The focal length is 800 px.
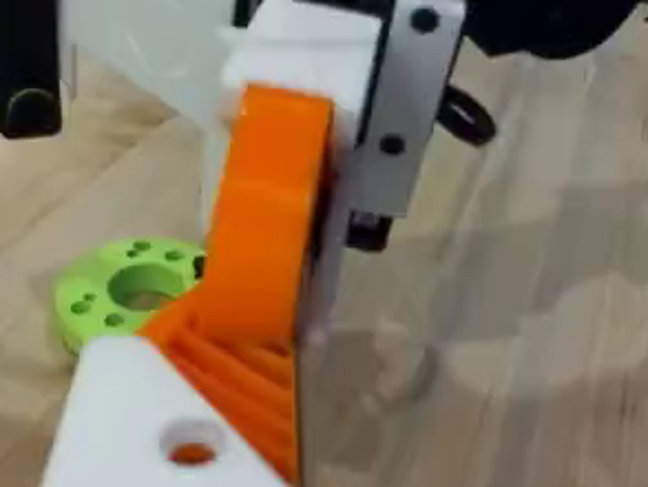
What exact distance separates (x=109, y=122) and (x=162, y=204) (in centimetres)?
11.5

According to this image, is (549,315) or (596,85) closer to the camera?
(549,315)

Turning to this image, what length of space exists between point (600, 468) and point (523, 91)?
390 millimetres

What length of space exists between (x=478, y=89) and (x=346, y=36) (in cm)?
50.0

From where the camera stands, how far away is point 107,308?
1.271 feet

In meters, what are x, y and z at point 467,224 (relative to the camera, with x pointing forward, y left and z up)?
(0.513, -0.091, 0.012)

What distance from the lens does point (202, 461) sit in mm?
138

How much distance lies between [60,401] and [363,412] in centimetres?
14.0

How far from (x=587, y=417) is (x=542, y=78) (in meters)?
0.40

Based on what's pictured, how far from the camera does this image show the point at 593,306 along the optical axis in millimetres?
458

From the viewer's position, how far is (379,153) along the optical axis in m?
0.24

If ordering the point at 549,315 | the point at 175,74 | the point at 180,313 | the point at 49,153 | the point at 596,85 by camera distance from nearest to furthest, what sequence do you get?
the point at 180,313
the point at 175,74
the point at 549,315
the point at 49,153
the point at 596,85

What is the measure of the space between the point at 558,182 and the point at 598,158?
0.176 feet

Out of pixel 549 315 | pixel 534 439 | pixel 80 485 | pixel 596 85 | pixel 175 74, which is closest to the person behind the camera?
pixel 80 485

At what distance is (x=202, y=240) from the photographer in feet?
1.55

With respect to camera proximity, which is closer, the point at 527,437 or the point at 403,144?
the point at 403,144

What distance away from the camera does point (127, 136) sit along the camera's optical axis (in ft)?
1.86

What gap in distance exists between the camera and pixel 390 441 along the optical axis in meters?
0.36

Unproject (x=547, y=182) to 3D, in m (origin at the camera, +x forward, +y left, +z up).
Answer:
(0.565, -0.155, 0.042)

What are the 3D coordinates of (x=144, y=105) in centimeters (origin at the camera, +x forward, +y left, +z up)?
(60.7, 13.6, 10.5)

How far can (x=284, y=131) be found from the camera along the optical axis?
6.58 inches

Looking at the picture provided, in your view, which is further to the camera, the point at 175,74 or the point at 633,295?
the point at 633,295

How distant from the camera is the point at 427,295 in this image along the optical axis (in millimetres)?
454
